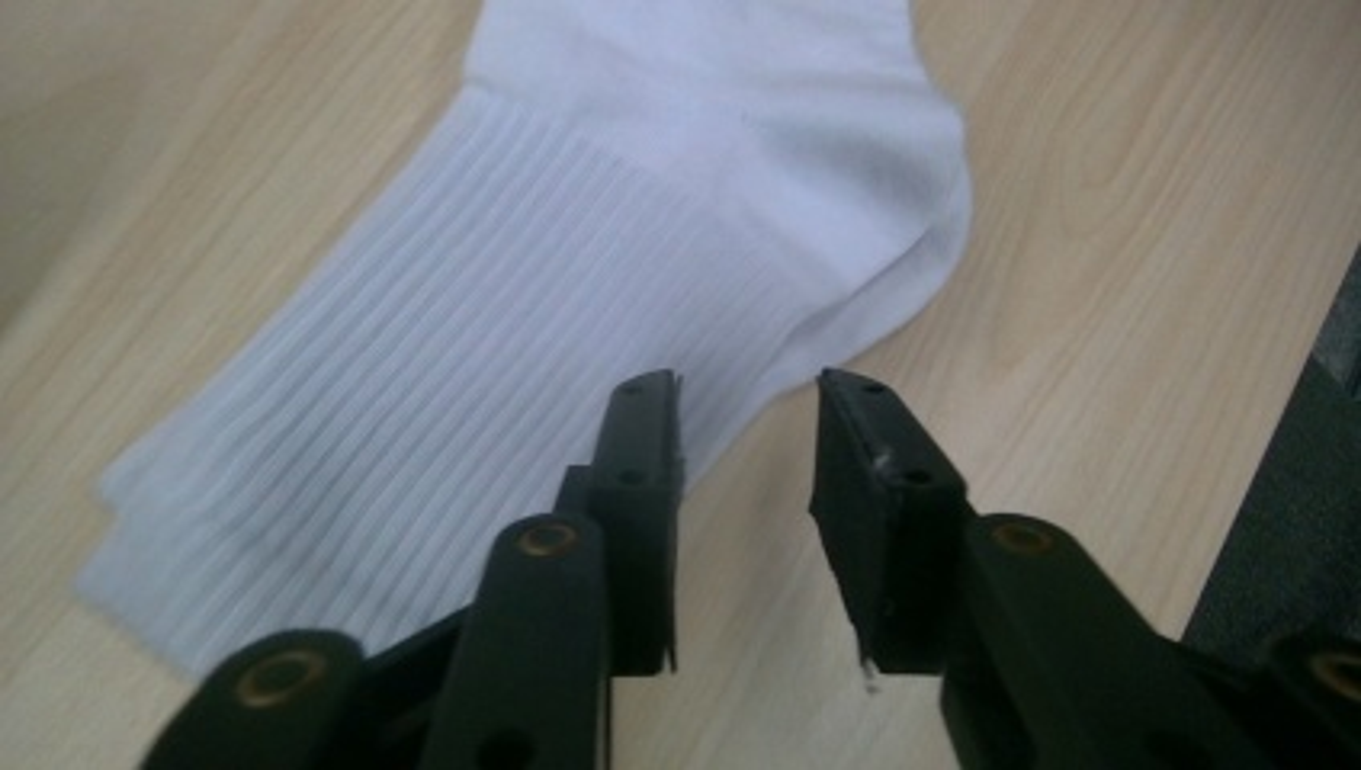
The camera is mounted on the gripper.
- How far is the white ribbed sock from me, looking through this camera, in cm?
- 14.2 cm.
